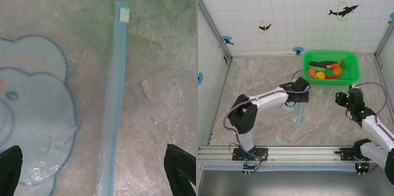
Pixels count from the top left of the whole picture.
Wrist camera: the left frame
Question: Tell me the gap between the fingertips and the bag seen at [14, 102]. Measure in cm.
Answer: 10.2 centimeters

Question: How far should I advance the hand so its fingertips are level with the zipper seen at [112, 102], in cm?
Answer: 7.7 centimeters

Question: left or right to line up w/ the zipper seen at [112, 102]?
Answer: right

